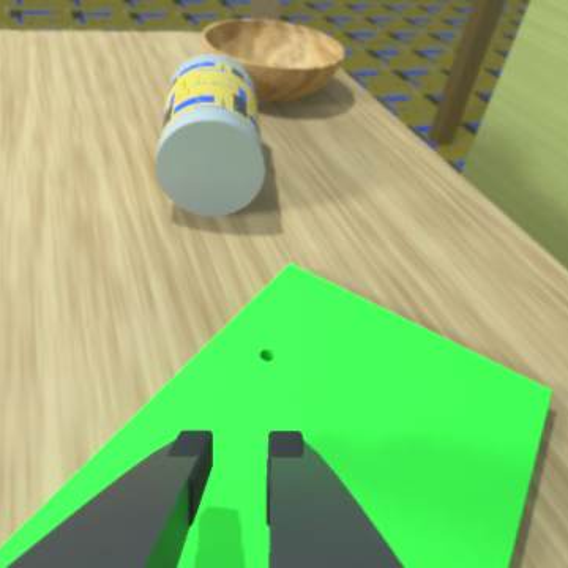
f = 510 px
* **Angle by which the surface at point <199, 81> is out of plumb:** 74°
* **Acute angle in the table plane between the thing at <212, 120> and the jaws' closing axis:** 85°
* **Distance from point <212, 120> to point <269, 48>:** 25.0 centimetres
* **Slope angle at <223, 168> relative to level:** 90°
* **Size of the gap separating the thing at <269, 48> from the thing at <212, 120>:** 1.4 centimetres
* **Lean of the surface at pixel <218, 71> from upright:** 84°
